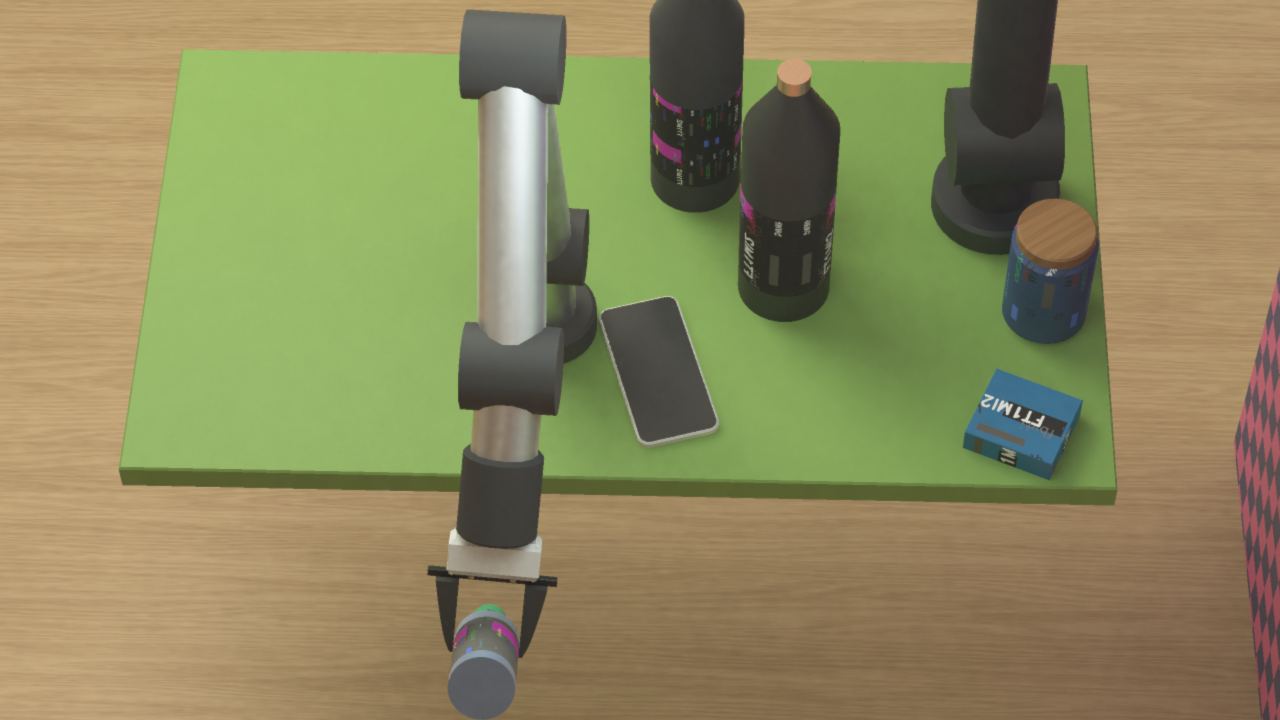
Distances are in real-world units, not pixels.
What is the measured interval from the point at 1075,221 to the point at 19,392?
146.2cm

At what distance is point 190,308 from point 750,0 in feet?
4.41

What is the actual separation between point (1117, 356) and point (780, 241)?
1025 mm

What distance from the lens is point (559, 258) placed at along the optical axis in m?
2.83

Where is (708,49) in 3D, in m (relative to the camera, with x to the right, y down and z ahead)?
(0.062, -0.283, 2.858)

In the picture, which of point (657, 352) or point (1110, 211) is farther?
point (1110, 211)

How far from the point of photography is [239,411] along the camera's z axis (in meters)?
2.92

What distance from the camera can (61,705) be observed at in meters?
3.52

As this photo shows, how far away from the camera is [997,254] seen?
301.1cm

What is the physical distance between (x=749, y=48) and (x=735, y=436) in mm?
1275

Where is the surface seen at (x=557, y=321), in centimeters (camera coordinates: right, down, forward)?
(-7.7, -3.6, 291.7)

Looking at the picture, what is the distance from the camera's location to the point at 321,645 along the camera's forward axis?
3.56m

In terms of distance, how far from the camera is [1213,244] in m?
3.88

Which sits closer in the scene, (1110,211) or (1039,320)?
(1039,320)

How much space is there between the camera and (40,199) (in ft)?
12.92

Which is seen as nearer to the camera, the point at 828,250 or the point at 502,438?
the point at 502,438

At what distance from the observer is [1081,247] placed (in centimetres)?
285.6
